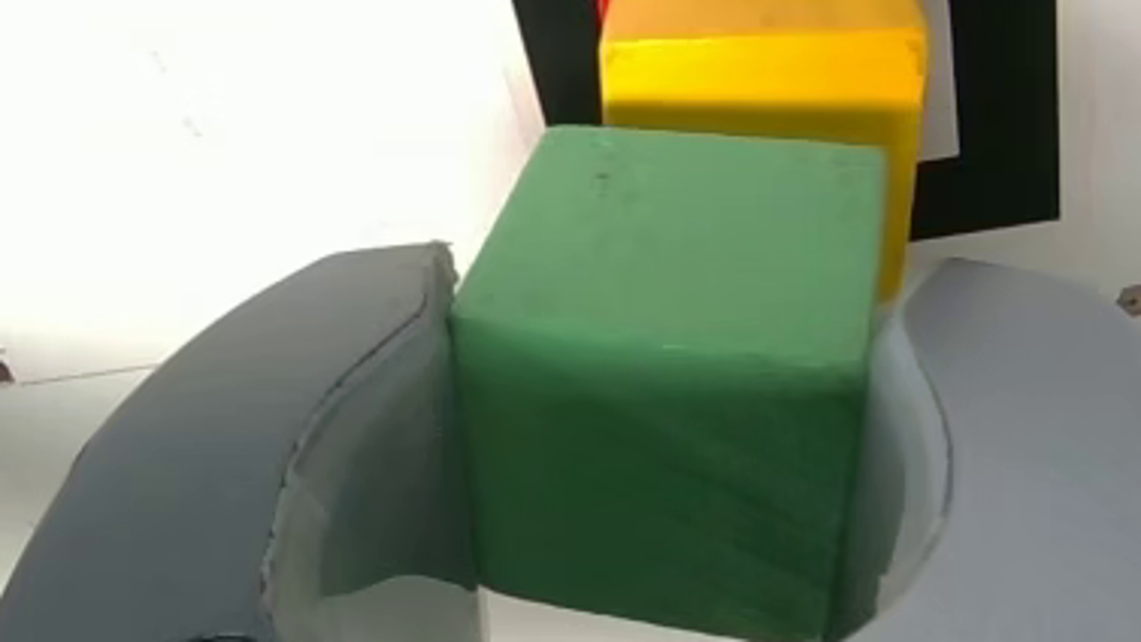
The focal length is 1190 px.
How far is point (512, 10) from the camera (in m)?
0.233
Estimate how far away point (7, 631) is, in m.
0.079
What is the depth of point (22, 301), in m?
0.302
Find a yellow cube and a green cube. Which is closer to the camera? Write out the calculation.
Yellow cube: at (733, 34), depth ≈ 14.4 cm
Green cube: at (667, 292), depth ≈ 10.9 cm
Compare the depths: 10.9 < 14.4
Closer to the camera: green cube
